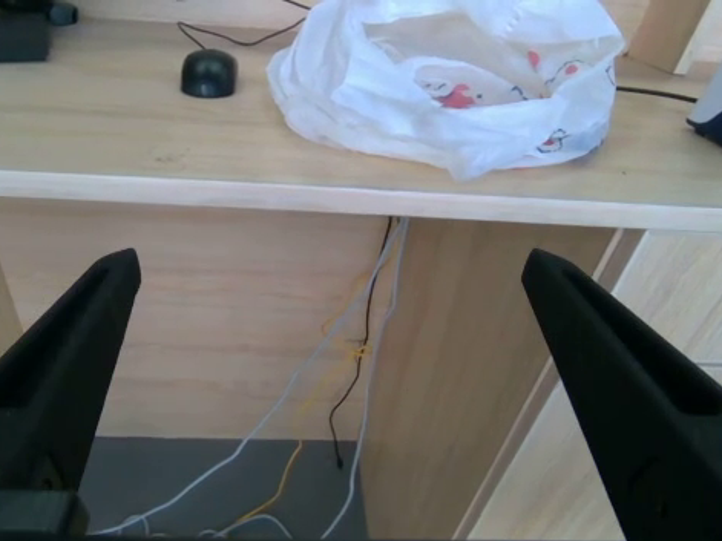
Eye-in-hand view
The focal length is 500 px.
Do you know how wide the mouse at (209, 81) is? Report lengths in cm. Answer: 4.7 cm.
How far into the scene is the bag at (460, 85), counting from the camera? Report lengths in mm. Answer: 439 mm.
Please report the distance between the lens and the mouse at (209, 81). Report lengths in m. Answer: 0.439 m.
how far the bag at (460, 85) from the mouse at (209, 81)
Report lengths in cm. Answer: 22.3 cm.
